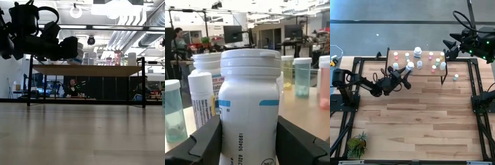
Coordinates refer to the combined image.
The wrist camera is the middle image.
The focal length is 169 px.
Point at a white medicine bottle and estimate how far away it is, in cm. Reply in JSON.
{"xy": [248, 111], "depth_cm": 8.7}
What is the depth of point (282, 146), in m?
0.087
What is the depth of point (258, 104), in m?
0.087
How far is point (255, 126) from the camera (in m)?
0.088
